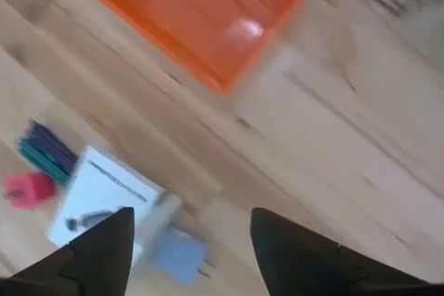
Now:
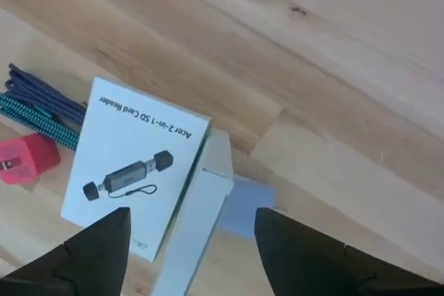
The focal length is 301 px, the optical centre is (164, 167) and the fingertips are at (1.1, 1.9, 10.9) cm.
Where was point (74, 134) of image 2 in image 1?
[67, 176]
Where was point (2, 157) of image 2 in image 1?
[12, 186]
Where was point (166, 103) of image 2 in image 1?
[134, 175]
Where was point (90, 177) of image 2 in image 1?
[73, 214]
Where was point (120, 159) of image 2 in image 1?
[96, 204]
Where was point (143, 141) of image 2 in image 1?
[113, 197]
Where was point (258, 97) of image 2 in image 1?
[207, 177]
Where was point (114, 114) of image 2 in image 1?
[96, 174]
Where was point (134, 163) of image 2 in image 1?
[105, 211]
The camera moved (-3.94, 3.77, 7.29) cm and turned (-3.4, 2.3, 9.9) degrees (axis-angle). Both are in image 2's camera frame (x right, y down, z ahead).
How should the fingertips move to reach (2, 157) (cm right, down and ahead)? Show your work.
Same point in image 1: (12, 186)
Lens distortion: small
With the camera's turn undone = (12, 186) rotated by (3.4, -2.3, -9.9) degrees = (1, 196)
Shift in y = 196 - 157 = 39 px
Pixels from centre = 196 - 167 = 29 px
Depth = (focal length * move down - pixels from centre * move ahead) / shift = (301 * 3.77 - 29 * 7.29) / 39 = (1134.77 - 211.41) / 39 = 923.36 / 39 = 23.7 cm
Right of the camera = (x - centre x) * depth / focal length = (2 - 164) * 23.7 / 301 = -12.8 cm
Down from the camera = (y - centre y) * depth / focal length = (157 - 167) * 23.7 / 301 = -0.8 cm
Offset = (right, down, depth) - fingertips = (-12.8, -0.8, 23.7) - (1.1, 1.9, 10.9) = (-13.9, -2.7, 12.8) cm
Is that point where the fingertips would close? no
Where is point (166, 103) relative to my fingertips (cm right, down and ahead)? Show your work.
Same point in image 1: (134, 175)
Lens distortion: small
With the camera's turn undone = (134, 175) rotated by (3.4, -2.3, -9.9) degrees = (122, 163)
Shift in y = 163 - 103 = 60 px
Pixels from centre = 163 - 167 = -4 px
Depth = (focal length * move down - pixels from centre * move ahead) / shift = (301 * 3.77 - (-4) * 7.29) / 60 = (1134.77 - (-29.16)) / 60 = 1163.93 / 60 = 19.4 cm
Right of the camera = (x - centre x) * depth / focal length = (166 - 164) * 19.4 / 301 = 0.1 cm
Down from the camera = (y - centre y) * depth / focal length = (103 - 167) * 19.4 / 301 = -4.1 cm
Offset = (right, down, depth) - fingertips = (0.1, -4.1, 19.4) - (1.1, 1.9, 10.9) = (-1.0, -6.0, 8.5) cm
Is that point where the fingertips would close? no
